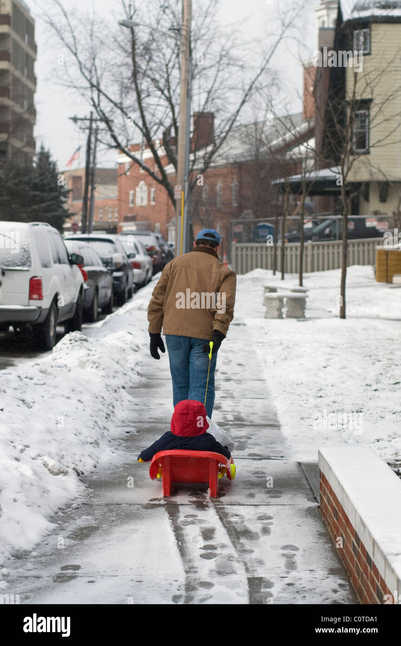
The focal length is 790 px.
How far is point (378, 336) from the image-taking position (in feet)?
41.8

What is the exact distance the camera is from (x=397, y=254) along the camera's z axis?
72.2 feet

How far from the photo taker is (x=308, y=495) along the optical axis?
5.45 m

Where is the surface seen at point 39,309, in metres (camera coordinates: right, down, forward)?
(-2.28, -0.19, 11.11)

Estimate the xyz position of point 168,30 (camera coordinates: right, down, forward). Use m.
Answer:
(-0.82, -7.61, 20.42)

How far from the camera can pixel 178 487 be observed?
5609 millimetres

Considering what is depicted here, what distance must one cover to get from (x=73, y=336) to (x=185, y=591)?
653 cm

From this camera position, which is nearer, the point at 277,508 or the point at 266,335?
the point at 277,508

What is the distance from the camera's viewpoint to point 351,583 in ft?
12.8

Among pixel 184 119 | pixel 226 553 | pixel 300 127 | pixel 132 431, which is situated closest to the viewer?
pixel 226 553

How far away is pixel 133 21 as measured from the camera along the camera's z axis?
20.9 m

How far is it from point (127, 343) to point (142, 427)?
427cm

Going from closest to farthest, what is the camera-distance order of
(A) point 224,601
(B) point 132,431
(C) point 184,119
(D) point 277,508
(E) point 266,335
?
(A) point 224,601 → (D) point 277,508 → (B) point 132,431 → (E) point 266,335 → (C) point 184,119

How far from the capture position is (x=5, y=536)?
433 cm

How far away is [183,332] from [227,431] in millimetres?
1570

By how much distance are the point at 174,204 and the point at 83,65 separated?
1444 inches

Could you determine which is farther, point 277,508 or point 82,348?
point 82,348

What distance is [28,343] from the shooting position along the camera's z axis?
1250 centimetres

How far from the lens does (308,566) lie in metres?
4.13

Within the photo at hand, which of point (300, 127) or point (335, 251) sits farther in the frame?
point (300, 127)

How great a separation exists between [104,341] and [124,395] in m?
2.59

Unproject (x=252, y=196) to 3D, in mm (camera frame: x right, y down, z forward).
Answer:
(3723, -9026, 56188)
